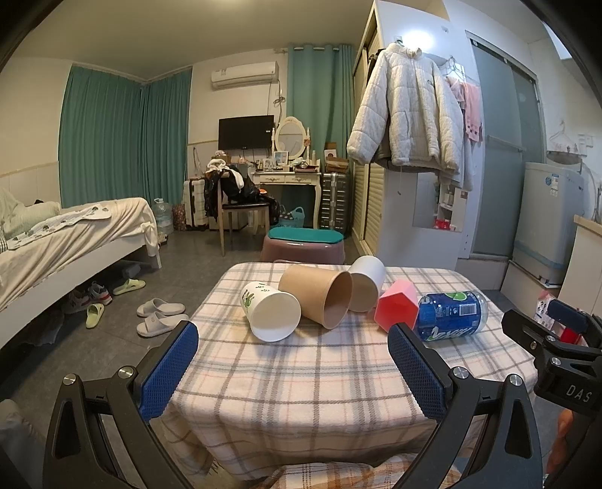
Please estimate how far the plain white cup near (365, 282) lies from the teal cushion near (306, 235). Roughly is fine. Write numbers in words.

sixty-two centimetres

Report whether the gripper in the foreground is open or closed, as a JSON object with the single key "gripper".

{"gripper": "open"}

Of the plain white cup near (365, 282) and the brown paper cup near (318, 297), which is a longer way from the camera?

the plain white cup

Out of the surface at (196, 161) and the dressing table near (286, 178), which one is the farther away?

the surface at (196, 161)

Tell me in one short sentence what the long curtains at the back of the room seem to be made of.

They seem to be made of fabric.

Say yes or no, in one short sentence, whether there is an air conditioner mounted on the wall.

Yes, a white air conditioner is mounted high on the back wall.

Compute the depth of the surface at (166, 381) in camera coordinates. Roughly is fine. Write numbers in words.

seven centimetres

